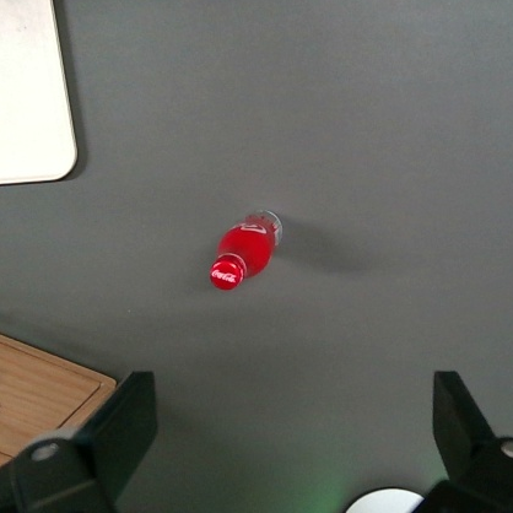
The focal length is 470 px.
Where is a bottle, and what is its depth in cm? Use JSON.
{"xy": [246, 248], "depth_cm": 44.4}
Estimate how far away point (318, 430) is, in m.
0.633
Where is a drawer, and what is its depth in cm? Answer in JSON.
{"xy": [38, 393], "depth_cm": 55.7}
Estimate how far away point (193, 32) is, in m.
0.551
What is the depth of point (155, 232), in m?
0.593
